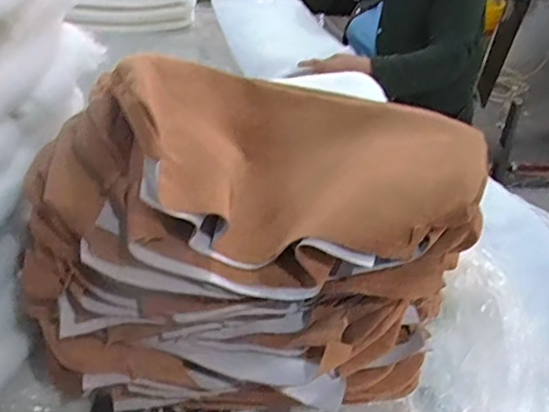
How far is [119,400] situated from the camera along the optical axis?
560mm

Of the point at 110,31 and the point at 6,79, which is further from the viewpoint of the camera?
the point at 110,31

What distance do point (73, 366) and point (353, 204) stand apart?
0.323 meters

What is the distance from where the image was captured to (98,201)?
0.538 meters

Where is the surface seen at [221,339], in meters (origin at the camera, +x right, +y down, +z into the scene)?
(-0.056, 0.141, 0.572)

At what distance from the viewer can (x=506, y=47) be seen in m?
2.391

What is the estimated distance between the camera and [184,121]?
58.0 cm

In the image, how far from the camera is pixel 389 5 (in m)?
1.407

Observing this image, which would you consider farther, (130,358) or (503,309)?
(503,309)

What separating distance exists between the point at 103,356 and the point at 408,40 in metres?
1.122

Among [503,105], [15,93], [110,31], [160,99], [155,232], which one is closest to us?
[155,232]

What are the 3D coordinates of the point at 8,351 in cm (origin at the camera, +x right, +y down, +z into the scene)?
(-32.3, 17.6, 65.3)

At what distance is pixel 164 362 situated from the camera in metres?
0.551

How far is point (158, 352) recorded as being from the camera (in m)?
0.551

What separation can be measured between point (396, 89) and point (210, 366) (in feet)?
3.091

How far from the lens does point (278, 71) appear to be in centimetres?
124.5

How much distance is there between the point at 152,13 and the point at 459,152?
115.2 cm

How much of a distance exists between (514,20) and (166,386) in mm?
2243

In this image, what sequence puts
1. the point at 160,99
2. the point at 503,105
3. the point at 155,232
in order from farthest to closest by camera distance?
the point at 503,105 > the point at 160,99 > the point at 155,232

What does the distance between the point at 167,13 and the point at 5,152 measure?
0.978m

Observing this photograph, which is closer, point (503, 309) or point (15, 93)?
point (15, 93)

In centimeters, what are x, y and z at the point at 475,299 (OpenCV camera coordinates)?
(33.3, 15.4, 89.3)

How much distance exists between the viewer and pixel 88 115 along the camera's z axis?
1.903 ft
